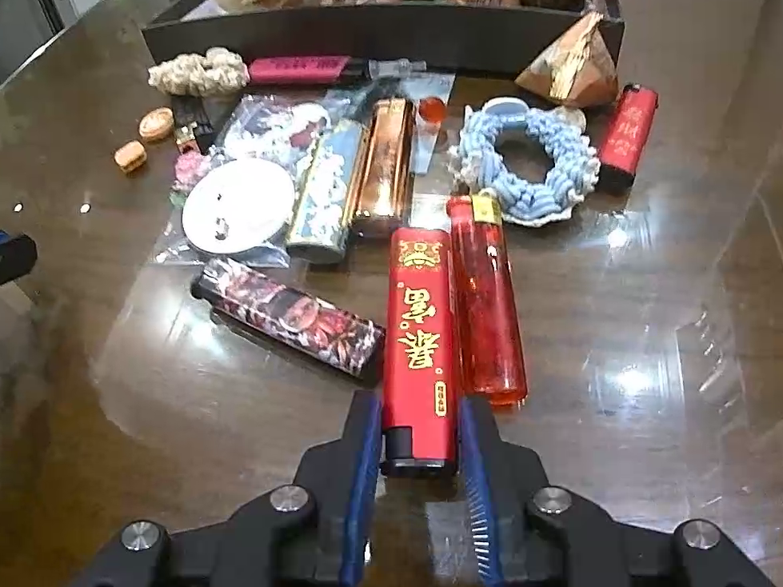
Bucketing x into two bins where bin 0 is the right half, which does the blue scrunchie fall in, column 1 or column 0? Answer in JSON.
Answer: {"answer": "column 0"}
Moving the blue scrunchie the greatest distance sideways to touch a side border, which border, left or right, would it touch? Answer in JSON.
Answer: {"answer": "left"}
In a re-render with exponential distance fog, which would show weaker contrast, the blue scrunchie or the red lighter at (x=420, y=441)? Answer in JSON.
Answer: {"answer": "the blue scrunchie"}
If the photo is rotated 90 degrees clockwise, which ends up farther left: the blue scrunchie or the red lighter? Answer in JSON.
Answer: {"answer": "the red lighter"}
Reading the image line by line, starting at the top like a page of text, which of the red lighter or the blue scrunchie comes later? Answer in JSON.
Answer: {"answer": "the red lighter"}
